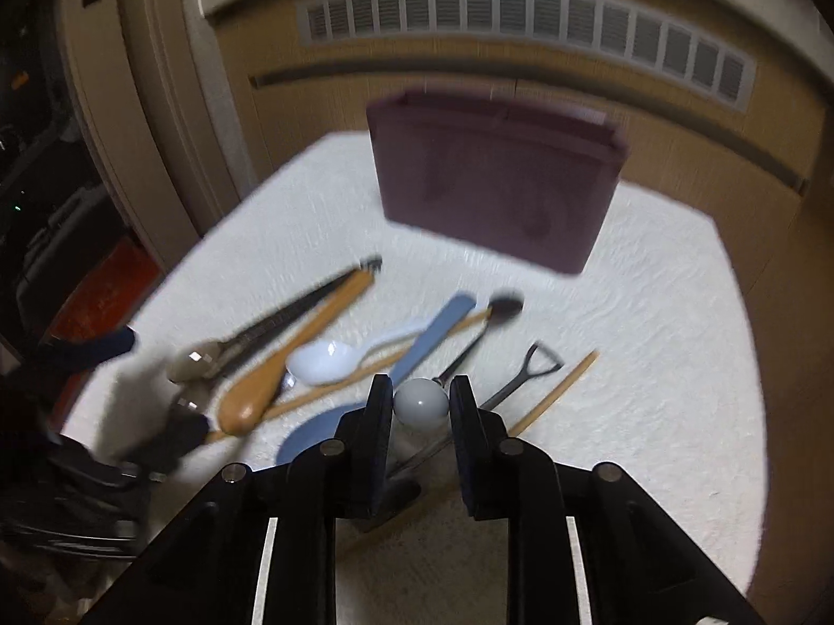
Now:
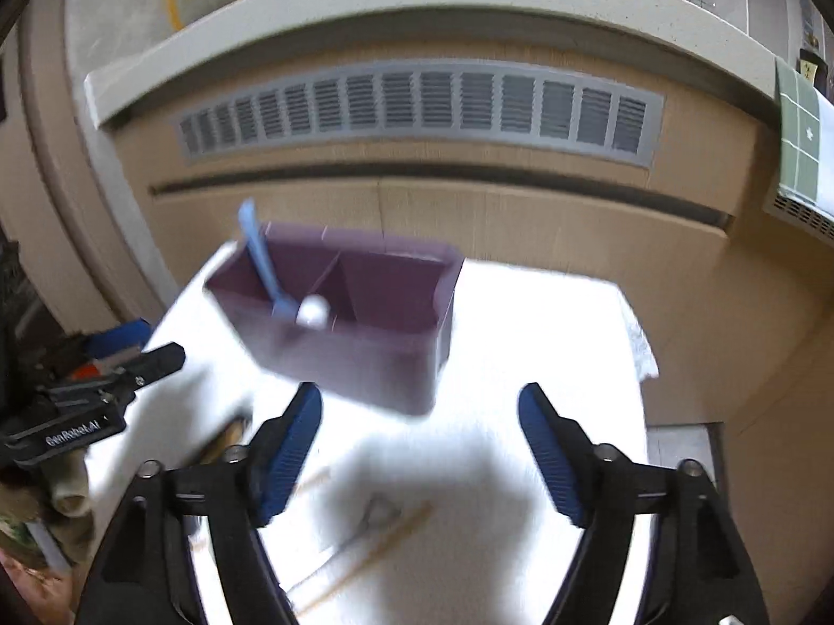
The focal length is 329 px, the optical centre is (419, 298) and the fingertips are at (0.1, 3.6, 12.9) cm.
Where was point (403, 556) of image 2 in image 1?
[565, 407]
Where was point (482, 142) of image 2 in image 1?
[616, 65]
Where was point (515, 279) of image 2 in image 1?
[631, 193]
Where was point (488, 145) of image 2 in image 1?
[620, 69]
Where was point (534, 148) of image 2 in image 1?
[657, 79]
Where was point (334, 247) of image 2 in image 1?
[503, 104]
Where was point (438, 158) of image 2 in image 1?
[576, 70]
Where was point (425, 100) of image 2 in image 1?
[571, 20]
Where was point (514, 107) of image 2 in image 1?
[644, 42]
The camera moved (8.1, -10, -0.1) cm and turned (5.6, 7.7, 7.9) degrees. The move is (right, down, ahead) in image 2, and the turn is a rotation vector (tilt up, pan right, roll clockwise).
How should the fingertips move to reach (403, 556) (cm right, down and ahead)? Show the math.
Same point in image 1: (565, 407)
Lens distortion: too large to triangulate
Depth by eye ~ 17.1 cm
Right of the camera ~ -1.1 cm
Down from the camera ~ 17.4 cm
Offset = (right, down, depth) - fingertips = (-1.1, 17.4, 17.1) - (0.1, 3.6, 12.9) = (-1.2, 13.8, 4.2) cm
Would closing now pinch that exact spot? no
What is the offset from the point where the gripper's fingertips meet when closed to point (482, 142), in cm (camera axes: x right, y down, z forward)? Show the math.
Same point in image 1: (616, 65)
Lens distortion: too large to triangulate
Depth by eye ~ 28.7 cm
Right of the camera ~ 6.1 cm
Down from the camera ~ -15.1 cm
Offset = (right, down, depth) - fingertips = (6.1, -15.1, 28.7) - (0.1, 3.6, 12.9) = (6.0, -18.7, 15.8) cm
Would closing now pinch that exact spot? no
